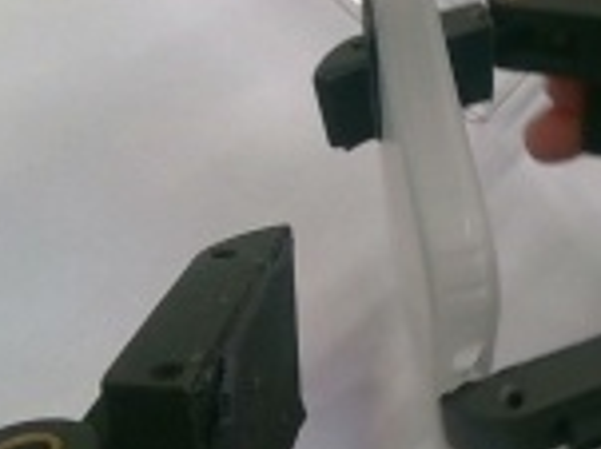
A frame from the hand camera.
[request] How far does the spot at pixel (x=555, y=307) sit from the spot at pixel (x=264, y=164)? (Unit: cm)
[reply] Approximately 12.1 centimetres.
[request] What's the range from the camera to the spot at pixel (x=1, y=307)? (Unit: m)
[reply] Somewhere near 0.249 metres.
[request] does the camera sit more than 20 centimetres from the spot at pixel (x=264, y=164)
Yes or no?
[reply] Yes.
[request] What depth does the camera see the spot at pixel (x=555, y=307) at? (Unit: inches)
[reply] I'd say 12.5 inches.
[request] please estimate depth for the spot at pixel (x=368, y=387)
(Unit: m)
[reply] 0.274 metres, roughly.
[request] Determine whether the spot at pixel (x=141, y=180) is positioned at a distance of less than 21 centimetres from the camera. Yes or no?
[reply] No.
